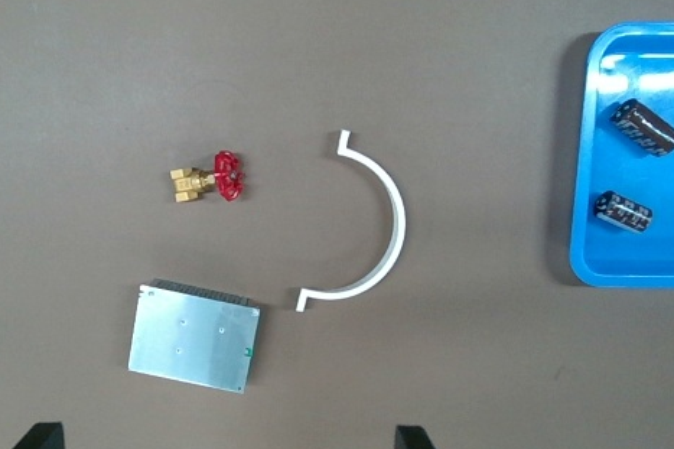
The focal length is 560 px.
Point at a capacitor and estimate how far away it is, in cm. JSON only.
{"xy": [624, 212], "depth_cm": 57.1}
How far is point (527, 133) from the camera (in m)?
0.586
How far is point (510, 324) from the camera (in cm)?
62.0
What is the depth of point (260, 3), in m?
0.576
